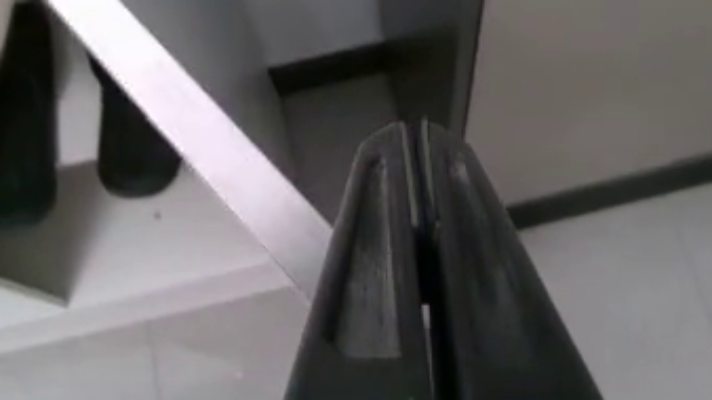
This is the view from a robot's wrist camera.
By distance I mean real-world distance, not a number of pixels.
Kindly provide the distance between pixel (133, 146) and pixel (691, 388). 76.7 cm.
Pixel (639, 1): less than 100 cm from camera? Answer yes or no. Yes.
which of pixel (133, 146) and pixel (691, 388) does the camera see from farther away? Pixel (691, 388).
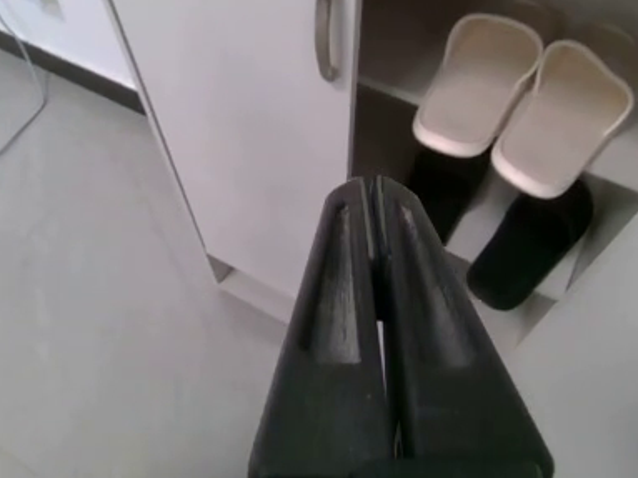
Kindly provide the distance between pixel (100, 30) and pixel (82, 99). 26.2 cm.
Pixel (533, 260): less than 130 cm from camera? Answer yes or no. Yes.
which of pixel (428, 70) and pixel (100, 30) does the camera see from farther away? Pixel (100, 30).
